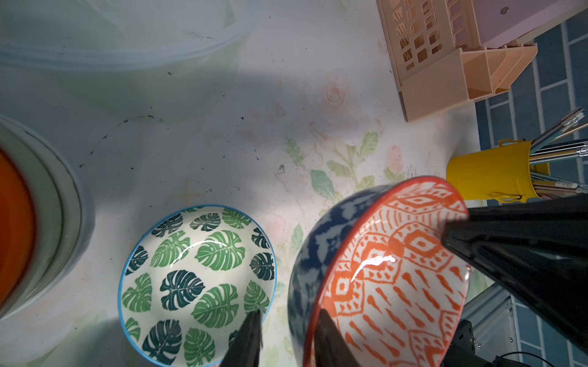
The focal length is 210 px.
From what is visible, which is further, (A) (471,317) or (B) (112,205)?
(A) (471,317)

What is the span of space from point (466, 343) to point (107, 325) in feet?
1.89

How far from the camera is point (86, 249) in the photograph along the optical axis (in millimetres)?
178

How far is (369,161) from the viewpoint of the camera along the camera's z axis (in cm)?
33.4

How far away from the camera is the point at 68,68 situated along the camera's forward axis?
17.8 cm

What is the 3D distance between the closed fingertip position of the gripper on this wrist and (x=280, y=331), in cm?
19.0

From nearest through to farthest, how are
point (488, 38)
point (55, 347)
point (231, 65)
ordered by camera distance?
point (55, 347), point (231, 65), point (488, 38)

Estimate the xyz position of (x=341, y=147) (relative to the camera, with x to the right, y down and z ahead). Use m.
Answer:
(0.081, -0.067, 0.309)

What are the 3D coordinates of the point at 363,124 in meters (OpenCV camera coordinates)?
(0.122, -0.107, 0.332)

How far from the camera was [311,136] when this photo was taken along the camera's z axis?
0.29m

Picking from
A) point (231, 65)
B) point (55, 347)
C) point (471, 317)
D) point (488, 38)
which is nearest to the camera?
point (55, 347)

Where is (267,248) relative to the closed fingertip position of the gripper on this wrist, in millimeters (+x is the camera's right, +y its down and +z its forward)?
(-19, -3, 102)

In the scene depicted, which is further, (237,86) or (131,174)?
(237,86)

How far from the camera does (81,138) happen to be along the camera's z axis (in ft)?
0.59

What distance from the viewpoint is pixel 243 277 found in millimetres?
220

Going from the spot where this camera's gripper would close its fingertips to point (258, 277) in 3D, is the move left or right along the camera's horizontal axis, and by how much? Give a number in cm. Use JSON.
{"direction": "left", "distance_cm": 2.9}

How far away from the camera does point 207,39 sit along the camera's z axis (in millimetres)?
230

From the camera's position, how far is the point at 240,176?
24.0 cm

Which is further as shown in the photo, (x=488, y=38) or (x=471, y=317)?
(x=471, y=317)

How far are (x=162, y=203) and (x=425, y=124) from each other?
0.47 metres

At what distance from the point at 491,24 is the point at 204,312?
572mm

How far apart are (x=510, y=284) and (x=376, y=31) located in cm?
40.2

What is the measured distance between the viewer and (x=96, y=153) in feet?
0.60

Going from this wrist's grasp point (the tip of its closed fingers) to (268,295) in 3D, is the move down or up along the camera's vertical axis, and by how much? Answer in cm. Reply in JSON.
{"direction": "down", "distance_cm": 3.8}

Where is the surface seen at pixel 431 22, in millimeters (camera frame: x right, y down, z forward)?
(215, -243, 308)

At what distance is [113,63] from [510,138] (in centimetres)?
76.9

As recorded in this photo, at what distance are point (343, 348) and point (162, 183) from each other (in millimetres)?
207
